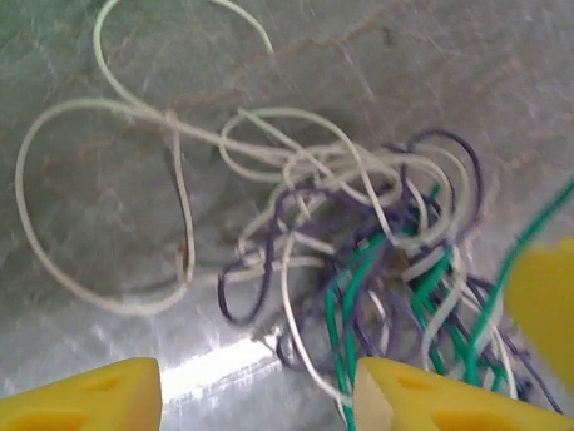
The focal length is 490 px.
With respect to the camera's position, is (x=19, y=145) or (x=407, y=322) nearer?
(x=19, y=145)

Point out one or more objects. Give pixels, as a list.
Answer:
- cream-white cable [58,261]

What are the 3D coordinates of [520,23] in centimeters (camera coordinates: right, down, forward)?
(10.3, -8.5, 22.1)

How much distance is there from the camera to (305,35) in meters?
0.169

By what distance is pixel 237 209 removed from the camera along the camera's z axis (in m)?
0.160

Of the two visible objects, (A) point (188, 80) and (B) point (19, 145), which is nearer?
(B) point (19, 145)

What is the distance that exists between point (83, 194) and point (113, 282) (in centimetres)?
2.7

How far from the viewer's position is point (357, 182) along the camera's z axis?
0.595 feet

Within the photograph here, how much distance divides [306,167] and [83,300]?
84 millimetres

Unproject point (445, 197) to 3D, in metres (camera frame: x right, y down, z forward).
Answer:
(0.063, -0.007, 0.202)

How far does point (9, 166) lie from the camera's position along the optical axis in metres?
0.127

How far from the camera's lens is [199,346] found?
0.157 meters

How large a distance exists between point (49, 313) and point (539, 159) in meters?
0.212

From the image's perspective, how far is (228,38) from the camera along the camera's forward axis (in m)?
0.156

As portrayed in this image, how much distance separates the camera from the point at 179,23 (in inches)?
5.82

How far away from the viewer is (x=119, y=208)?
0.467ft

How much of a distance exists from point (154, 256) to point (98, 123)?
0.043 metres

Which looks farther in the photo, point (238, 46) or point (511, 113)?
point (511, 113)
